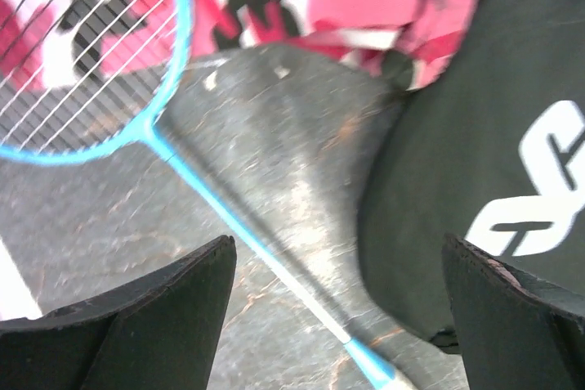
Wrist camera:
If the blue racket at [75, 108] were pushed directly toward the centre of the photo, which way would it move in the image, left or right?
right
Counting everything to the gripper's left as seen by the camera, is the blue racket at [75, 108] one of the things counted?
yes
